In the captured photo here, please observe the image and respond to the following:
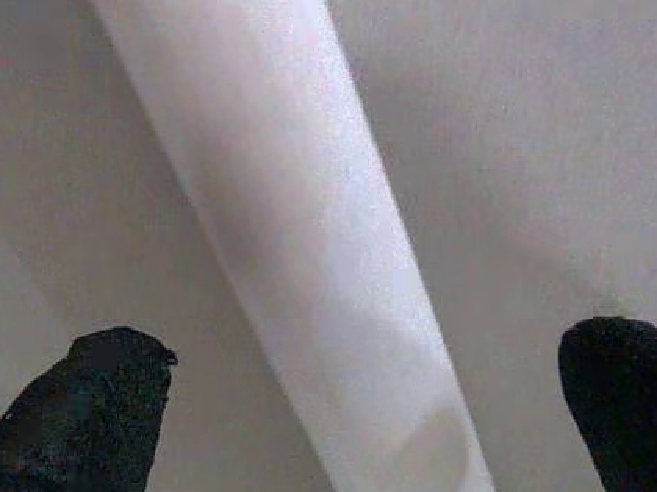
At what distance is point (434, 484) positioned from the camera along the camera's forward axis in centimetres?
12.3

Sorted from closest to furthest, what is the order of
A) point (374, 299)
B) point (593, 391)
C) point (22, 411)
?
point (22, 411), point (593, 391), point (374, 299)

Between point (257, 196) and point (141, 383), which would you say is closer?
point (141, 383)

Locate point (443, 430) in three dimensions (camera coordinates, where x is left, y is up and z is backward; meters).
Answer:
(-0.023, -0.037, -0.124)

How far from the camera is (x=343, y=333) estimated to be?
115mm

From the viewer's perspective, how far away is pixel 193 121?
11.2 cm

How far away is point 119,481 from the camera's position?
7.3 cm

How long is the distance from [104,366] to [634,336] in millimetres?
69

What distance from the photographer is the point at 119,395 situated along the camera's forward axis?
77 mm

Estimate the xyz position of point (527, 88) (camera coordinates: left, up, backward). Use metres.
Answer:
(-0.040, 0.031, -0.130)

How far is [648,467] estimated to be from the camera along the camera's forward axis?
7.6 centimetres

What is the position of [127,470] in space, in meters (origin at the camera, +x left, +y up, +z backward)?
(0.025, -0.028, -0.076)

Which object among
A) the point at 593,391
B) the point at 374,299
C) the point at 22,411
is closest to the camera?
the point at 22,411

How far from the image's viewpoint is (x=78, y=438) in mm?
65

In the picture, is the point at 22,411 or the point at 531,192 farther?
the point at 531,192

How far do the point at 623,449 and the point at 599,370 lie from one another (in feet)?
0.038

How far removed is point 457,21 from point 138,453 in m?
0.100

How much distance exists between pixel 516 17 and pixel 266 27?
0.172ft

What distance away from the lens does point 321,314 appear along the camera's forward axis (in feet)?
0.377

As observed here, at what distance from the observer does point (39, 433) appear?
0.207 ft

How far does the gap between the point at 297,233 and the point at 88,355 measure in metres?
0.043

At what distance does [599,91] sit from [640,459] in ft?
0.253

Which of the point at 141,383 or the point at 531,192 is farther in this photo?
the point at 531,192
